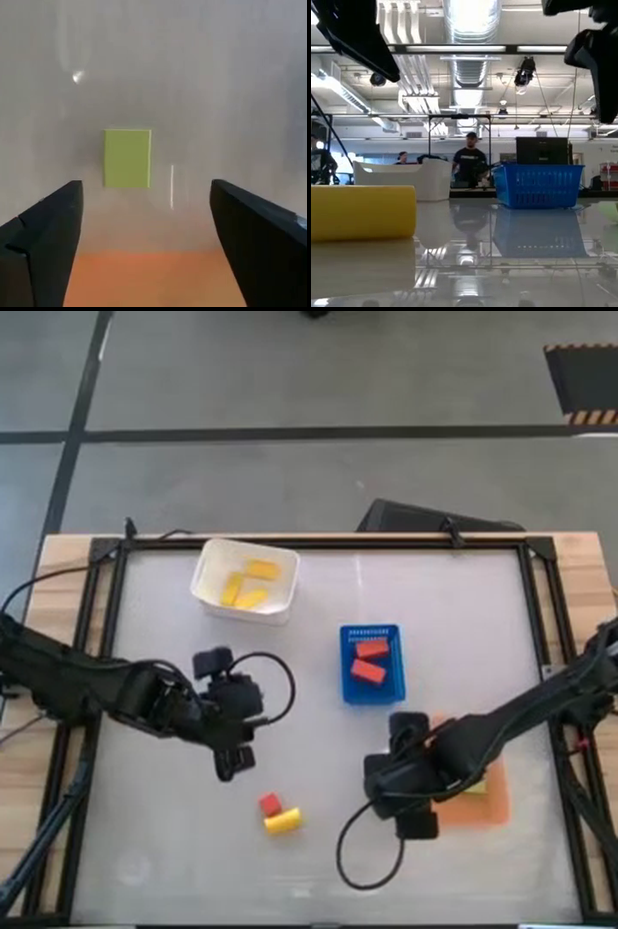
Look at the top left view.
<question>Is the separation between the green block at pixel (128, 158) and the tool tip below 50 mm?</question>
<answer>no</answer>
